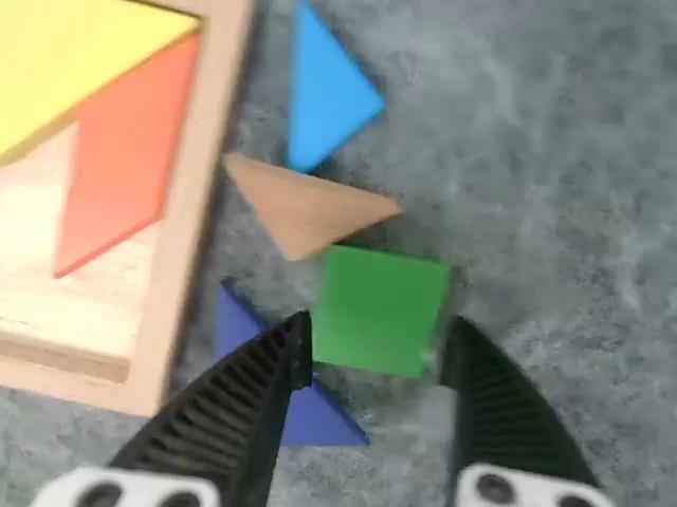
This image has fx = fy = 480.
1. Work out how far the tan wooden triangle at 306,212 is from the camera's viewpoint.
5.1 in
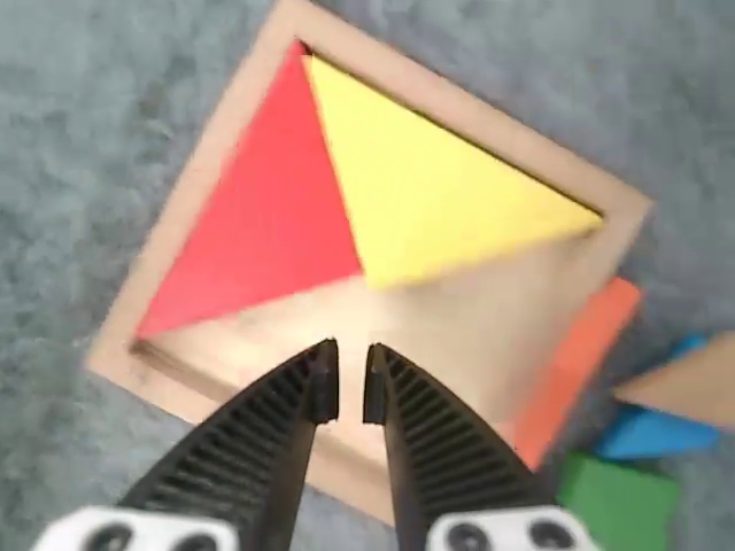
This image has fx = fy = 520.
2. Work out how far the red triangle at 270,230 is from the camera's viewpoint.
6.0 in
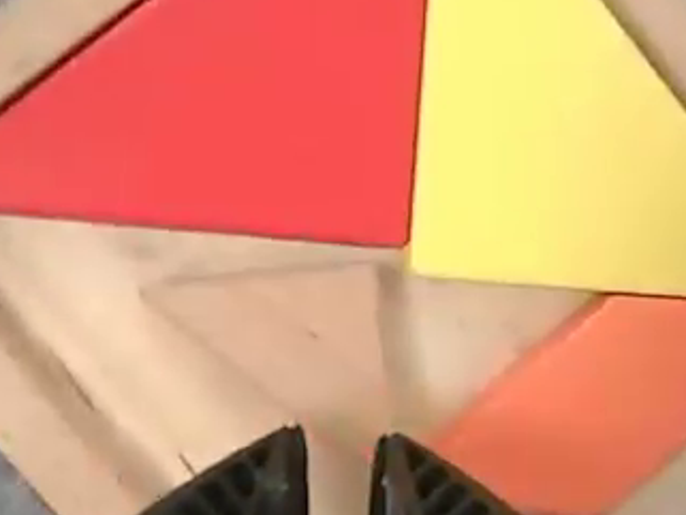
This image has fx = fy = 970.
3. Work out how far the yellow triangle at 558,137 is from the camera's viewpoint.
5.7 in
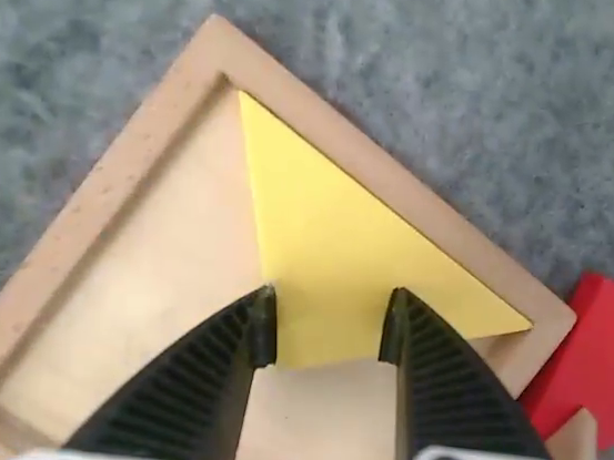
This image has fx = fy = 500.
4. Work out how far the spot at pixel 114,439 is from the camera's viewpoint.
3.1 in
